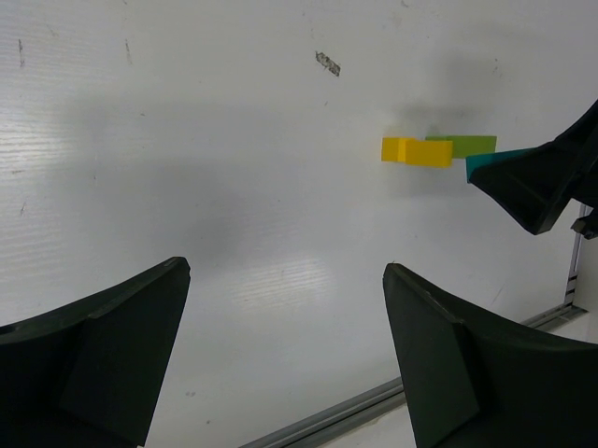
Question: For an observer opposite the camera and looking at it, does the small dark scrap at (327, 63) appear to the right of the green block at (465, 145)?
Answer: Yes

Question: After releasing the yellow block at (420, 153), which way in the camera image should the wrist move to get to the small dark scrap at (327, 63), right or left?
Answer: Left

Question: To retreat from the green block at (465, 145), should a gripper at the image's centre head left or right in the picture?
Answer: Left

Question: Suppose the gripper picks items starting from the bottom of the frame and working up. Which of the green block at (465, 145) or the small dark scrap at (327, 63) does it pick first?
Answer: The green block

